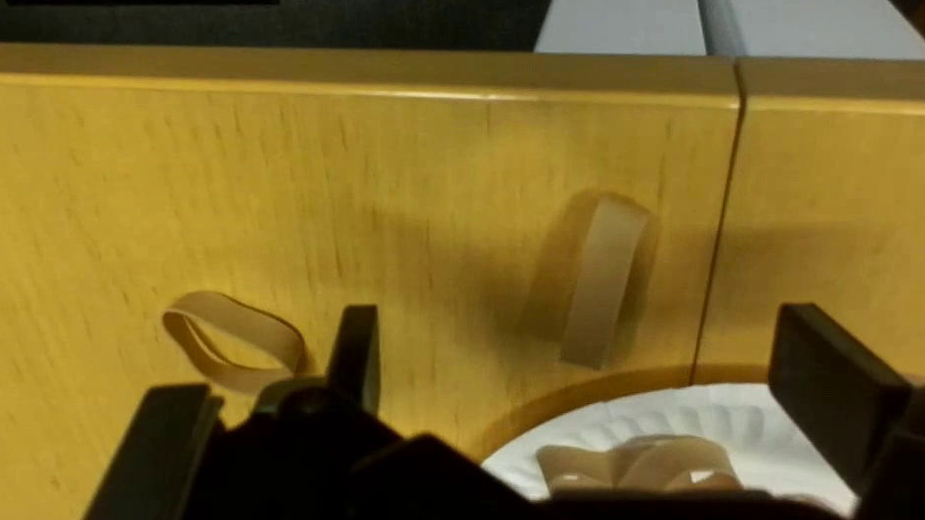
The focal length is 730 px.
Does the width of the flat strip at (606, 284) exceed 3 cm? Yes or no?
No.
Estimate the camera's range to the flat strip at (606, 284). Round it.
Roughly 20 cm.
